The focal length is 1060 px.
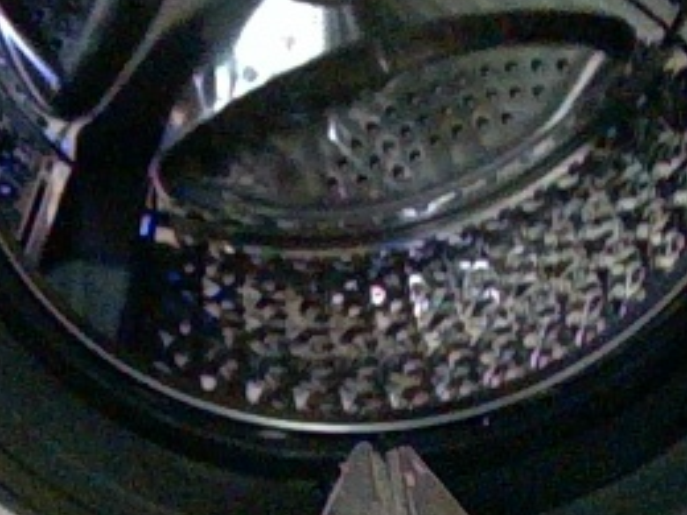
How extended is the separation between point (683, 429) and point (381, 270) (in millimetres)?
404

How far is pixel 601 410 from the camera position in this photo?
0.451 meters

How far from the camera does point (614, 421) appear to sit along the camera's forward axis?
44.5cm

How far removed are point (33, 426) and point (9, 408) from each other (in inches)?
0.46

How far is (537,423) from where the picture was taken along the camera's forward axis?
1.514 ft

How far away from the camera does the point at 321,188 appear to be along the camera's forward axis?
835mm

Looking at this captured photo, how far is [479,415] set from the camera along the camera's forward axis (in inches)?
18.90

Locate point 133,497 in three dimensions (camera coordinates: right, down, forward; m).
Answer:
(-0.080, 0.092, 0.396)

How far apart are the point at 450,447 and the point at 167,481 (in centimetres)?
13.1

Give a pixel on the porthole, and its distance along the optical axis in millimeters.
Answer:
(217, 511), 421 millimeters

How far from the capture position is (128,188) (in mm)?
815

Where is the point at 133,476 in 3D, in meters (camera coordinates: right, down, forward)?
(-0.082, 0.085, 0.402)

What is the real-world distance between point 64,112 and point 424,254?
295 mm

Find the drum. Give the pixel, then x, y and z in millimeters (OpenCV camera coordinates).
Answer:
(453, 273), at (81, 12, 799)

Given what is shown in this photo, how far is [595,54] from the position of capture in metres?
0.808

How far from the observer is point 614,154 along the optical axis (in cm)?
79.6
